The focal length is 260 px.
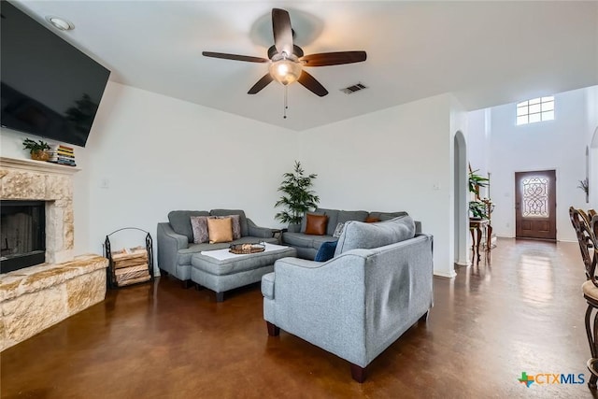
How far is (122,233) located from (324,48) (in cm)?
342

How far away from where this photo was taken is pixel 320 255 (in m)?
1.88

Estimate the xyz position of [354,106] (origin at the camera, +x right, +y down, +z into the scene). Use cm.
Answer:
(92, -154, 429)

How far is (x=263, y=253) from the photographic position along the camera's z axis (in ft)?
10.2

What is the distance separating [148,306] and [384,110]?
172 inches

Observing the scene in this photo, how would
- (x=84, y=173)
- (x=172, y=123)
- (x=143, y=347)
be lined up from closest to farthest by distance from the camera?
(x=143, y=347) < (x=84, y=173) < (x=172, y=123)

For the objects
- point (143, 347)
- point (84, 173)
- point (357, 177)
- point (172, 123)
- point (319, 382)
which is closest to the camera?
point (319, 382)

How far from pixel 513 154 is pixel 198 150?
888 cm

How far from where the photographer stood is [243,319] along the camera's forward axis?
2.40 metres

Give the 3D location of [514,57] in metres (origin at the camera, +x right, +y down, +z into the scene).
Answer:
(2.31, -1.52, 2.79)

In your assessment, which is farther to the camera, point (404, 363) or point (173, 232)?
point (173, 232)

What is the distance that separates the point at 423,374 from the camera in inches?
63.8

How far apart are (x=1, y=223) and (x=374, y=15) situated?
371 centimetres

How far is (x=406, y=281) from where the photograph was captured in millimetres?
1870

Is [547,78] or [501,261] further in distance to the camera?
[501,261]

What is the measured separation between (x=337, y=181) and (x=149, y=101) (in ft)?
11.3

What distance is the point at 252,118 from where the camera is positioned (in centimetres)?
496

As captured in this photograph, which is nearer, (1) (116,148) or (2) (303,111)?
(1) (116,148)

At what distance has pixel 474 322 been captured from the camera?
230 centimetres

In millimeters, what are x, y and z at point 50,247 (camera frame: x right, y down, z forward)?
(-2501, 480, 2623)

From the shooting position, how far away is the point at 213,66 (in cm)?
299

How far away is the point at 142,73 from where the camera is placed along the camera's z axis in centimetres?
318

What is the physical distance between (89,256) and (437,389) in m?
3.49
